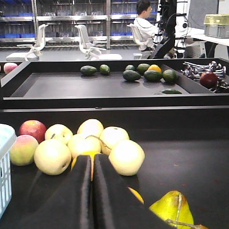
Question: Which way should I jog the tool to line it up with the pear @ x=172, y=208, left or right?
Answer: right

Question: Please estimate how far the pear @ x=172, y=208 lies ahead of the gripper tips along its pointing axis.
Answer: roughly 21.5 cm

